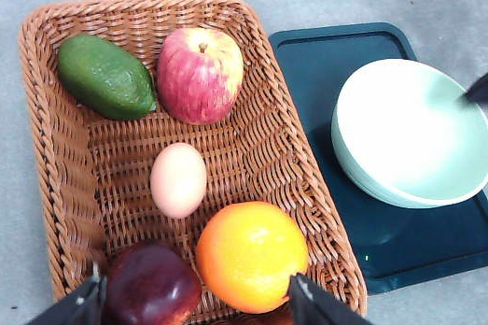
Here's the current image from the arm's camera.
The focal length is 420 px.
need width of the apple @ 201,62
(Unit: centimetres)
6.7 centimetres wide.
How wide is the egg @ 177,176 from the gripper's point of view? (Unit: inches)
Somewhere near 1.7 inches.
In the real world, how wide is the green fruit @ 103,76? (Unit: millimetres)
About 52 millimetres across.
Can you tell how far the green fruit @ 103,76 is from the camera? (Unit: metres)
It's roughly 0.324 metres from the lens.
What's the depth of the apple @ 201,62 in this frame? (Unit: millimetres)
Somewhere near 316 millimetres.
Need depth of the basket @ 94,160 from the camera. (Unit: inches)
The camera is 13.8 inches from the basket @ 94,160.
